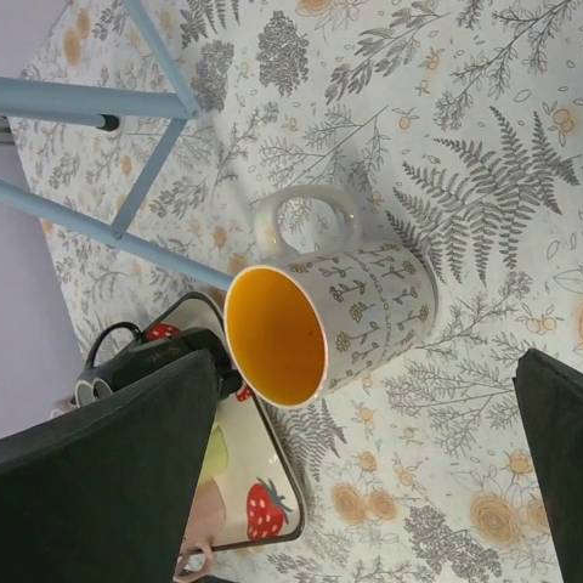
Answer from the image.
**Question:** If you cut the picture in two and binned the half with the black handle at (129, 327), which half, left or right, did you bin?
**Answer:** Left.

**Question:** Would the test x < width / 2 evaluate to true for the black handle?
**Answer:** Yes.

